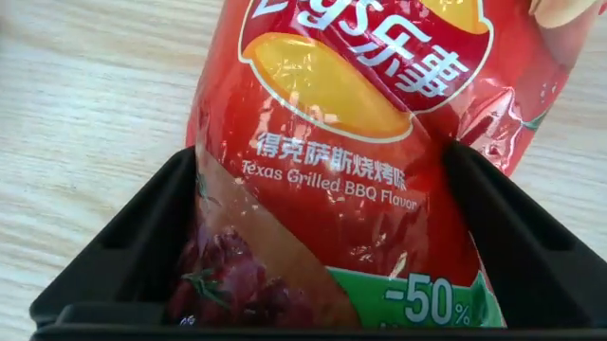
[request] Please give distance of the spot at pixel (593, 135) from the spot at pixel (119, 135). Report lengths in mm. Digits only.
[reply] 226
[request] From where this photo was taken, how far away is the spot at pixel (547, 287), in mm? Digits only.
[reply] 70
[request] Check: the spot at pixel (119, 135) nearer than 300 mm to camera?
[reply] yes
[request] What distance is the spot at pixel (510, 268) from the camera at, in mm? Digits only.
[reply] 82
